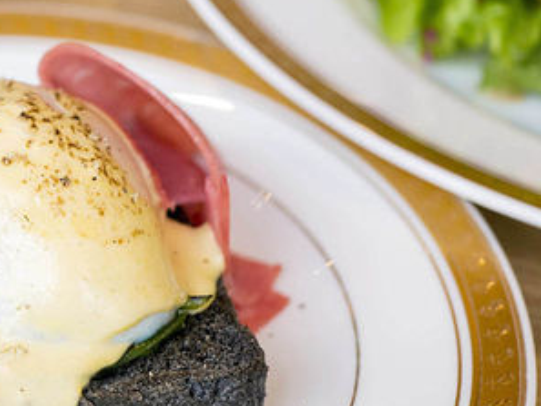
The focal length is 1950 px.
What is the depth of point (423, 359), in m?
0.411
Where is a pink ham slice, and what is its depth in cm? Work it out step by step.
Position in the image: (170, 162)
Endpoints: (75, 42), (283, 308)
Size in pixels = √((283 - 75)² + (308 - 42)²) = 338 px
Actual size ≈ 7.4 cm
Depth = focal length · actual size / size in pixels = 1950 · 7.4 / 338 = 42.7 cm
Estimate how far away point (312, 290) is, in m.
0.429
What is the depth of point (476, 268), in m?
0.427
